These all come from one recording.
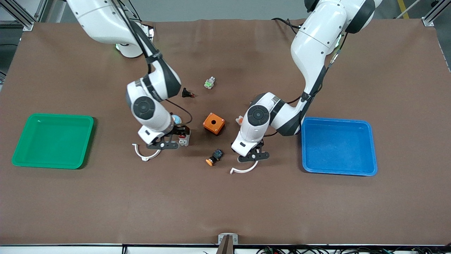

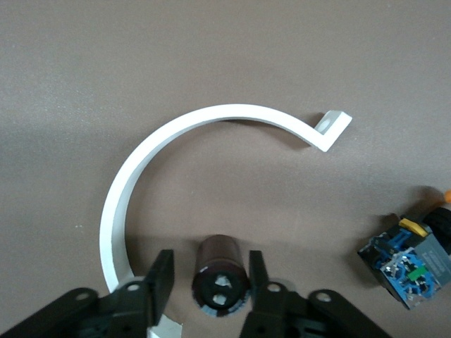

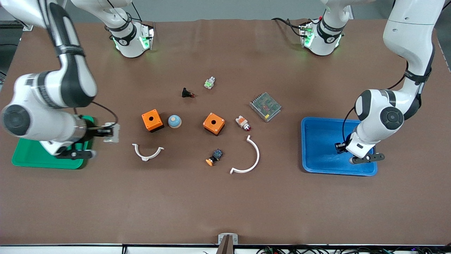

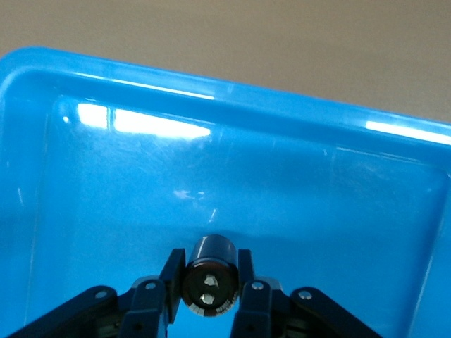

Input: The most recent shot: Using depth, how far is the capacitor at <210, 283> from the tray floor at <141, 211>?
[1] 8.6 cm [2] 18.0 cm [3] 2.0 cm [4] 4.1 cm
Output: 1
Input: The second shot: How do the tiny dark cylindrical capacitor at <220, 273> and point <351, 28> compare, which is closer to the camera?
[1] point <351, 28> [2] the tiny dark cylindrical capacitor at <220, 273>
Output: 2
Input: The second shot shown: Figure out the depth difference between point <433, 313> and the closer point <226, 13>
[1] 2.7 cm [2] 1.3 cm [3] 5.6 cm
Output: 1
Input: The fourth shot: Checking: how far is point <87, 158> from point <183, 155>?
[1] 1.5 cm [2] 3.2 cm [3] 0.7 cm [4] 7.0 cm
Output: 4
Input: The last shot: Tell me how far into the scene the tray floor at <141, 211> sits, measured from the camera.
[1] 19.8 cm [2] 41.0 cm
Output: 1
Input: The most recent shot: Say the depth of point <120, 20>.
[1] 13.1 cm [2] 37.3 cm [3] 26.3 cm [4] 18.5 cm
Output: 4
